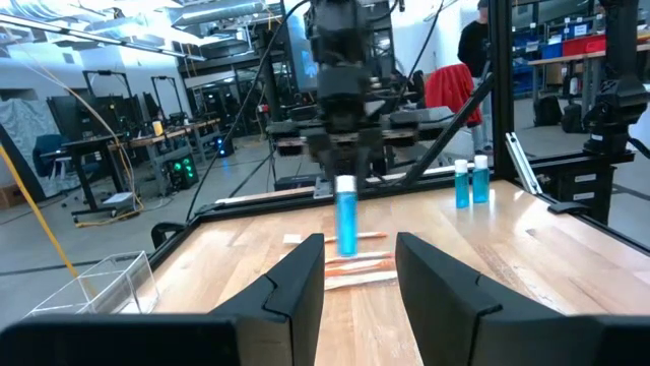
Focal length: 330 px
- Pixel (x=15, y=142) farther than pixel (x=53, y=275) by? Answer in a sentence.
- The gap is 2.00 meters.
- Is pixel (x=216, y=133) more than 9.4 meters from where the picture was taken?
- nope
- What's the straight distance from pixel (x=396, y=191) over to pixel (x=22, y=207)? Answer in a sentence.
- I'd say 6.22 meters.
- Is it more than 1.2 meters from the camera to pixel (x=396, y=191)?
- nope
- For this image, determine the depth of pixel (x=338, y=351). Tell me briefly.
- 0.34 meters.
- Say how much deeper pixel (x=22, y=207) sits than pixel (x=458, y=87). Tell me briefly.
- Around 1.58 meters, I think.
